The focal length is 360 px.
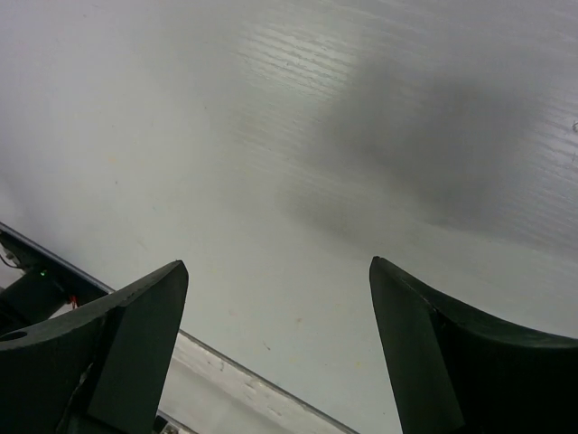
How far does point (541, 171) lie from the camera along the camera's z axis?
4.99 inches

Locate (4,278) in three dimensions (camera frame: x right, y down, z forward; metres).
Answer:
(-0.511, 0.105, 0.628)

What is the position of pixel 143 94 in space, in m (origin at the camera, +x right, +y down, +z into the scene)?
(-0.082, -0.069, 0.196)

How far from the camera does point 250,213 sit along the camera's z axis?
0.217 metres

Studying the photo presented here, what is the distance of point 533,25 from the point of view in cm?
10.4

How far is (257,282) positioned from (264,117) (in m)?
0.131

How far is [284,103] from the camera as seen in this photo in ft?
0.522

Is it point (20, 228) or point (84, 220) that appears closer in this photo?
point (84, 220)

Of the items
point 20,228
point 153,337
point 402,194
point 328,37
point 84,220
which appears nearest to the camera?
point 153,337

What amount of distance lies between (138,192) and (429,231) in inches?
7.92

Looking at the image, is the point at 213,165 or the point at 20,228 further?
the point at 20,228

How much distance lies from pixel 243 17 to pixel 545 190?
0.134 m

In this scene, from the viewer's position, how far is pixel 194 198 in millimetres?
233

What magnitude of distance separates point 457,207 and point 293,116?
0.081m

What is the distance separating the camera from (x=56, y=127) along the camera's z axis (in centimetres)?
25.9

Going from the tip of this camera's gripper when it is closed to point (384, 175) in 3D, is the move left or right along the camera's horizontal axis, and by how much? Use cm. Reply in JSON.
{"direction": "right", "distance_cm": 4.7}

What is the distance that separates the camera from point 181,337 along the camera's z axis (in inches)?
15.79

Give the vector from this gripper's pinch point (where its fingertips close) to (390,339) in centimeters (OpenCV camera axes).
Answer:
(3.9, 2.1, -2.9)

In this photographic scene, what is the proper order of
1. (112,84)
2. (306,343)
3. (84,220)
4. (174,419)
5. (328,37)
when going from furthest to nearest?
(174,419) → (84,220) → (306,343) → (112,84) → (328,37)

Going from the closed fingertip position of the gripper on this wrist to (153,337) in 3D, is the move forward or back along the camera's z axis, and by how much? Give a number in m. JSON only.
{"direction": "back", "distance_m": 0.038}

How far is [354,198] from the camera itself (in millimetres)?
173

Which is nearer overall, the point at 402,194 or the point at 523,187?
the point at 523,187

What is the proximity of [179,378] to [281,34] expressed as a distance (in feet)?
1.724

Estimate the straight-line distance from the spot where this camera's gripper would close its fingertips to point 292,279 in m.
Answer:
0.092

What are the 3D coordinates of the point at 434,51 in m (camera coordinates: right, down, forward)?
(0.049, -0.057, 0.119)

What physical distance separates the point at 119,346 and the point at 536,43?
0.477 ft

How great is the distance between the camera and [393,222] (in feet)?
0.561
